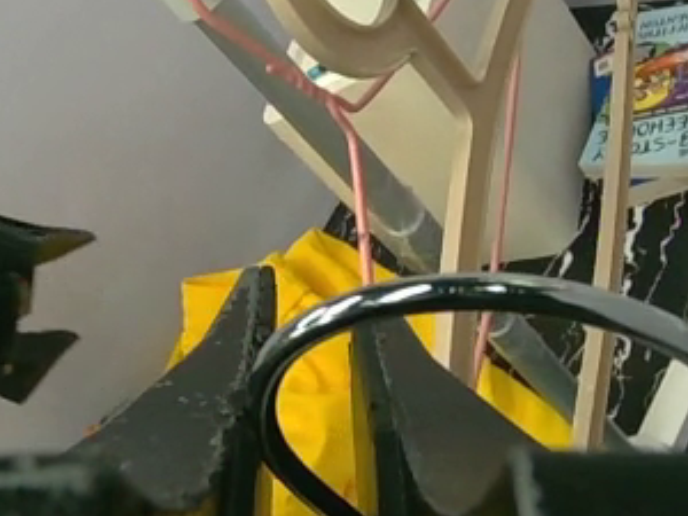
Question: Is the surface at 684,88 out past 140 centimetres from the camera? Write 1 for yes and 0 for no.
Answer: 0

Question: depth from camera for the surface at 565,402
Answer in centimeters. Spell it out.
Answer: Fifty-seven centimetres

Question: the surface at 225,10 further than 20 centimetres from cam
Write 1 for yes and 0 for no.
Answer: 1

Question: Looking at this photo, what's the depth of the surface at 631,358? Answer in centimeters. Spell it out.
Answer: Seventy-five centimetres

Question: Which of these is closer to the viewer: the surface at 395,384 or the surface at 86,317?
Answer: The surface at 395,384

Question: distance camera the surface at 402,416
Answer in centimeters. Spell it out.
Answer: Nine centimetres

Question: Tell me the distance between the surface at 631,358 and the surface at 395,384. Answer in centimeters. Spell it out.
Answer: Seventy centimetres

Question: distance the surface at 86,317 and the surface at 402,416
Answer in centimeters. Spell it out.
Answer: Ninety-four centimetres

